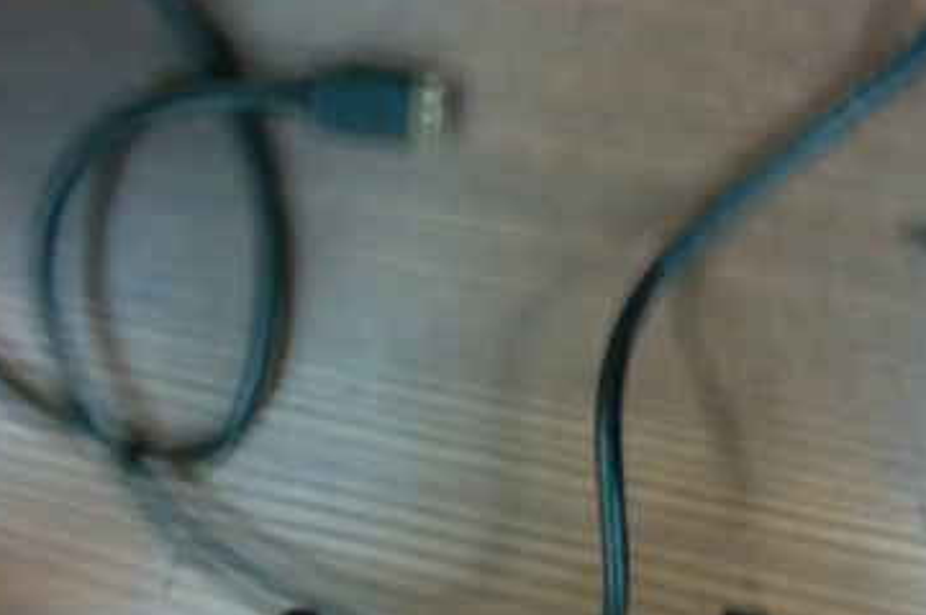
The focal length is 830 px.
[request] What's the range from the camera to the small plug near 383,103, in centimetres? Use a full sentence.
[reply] In camera coordinates, the small plug near 383,103 has a depth of 17.8 centimetres.
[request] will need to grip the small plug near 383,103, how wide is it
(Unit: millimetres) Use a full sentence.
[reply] The small plug near 383,103 is approximately 15 millimetres in width.
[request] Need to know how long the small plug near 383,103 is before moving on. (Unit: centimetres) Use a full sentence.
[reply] In the real world, the longest dimension of the small plug near 383,103 is about 3.4 centimetres.
